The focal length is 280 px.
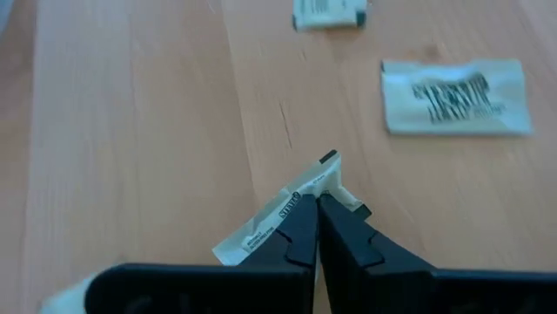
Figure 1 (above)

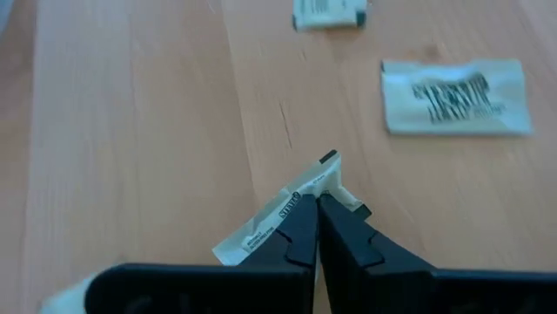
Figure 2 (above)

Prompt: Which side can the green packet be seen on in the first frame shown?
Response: Right

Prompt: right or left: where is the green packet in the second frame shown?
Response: Right

